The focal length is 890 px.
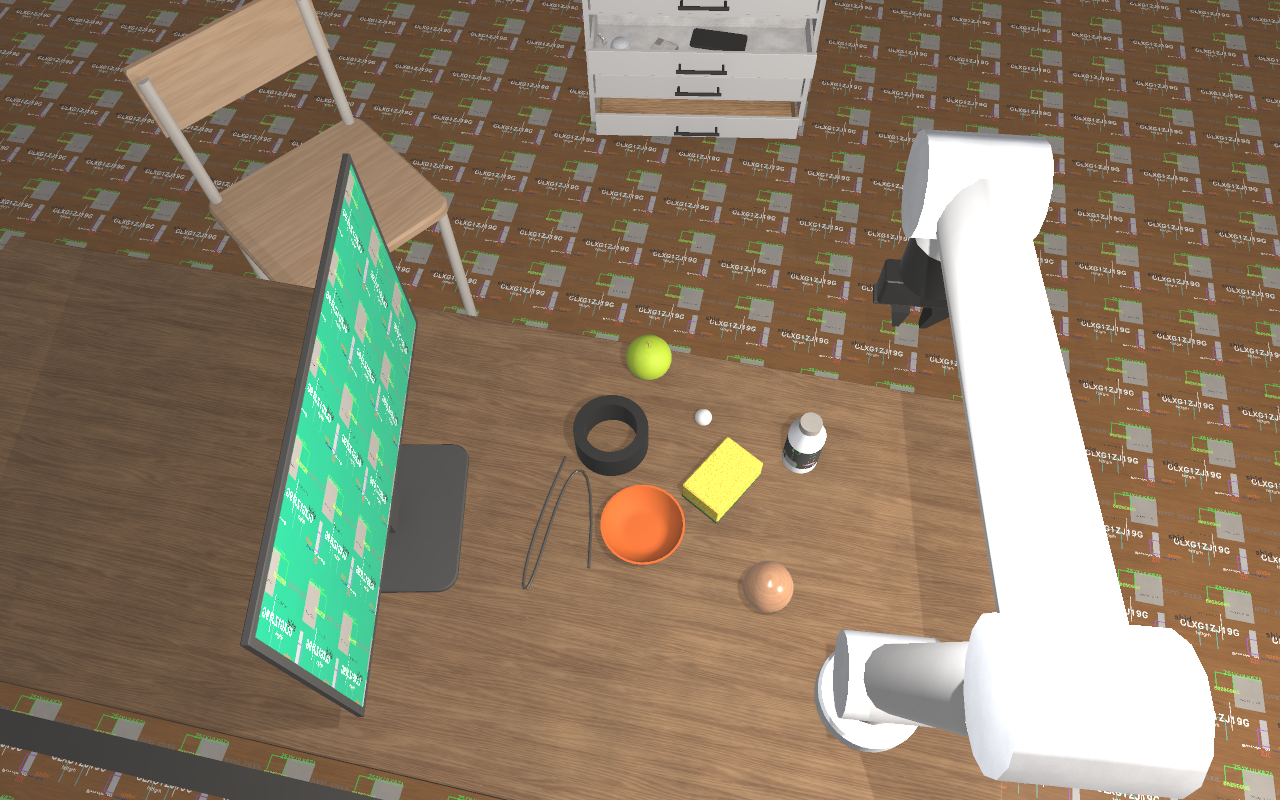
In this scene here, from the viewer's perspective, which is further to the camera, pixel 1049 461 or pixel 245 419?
pixel 245 419

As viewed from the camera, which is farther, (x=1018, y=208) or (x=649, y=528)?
(x=649, y=528)

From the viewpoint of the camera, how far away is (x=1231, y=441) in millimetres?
2312

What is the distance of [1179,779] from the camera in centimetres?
50.6

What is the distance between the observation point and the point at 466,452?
129.7 centimetres

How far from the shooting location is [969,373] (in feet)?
2.264

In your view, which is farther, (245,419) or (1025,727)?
(245,419)

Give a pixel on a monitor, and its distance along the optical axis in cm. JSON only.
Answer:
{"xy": [351, 473], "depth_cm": 102.0}

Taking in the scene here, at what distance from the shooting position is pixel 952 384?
2.402 m

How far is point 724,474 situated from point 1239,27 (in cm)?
302.5

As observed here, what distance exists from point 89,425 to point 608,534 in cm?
80.3

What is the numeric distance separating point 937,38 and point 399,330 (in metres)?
2.559

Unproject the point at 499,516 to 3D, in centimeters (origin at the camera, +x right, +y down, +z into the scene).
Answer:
(-19.8, 16.5, 125.7)

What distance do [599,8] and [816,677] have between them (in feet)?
6.639

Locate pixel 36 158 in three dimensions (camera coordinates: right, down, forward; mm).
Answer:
(-1922, -769, 2835)

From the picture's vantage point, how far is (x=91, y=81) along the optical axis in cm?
300.3

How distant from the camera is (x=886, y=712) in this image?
0.981 metres

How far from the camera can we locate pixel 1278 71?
9.756ft
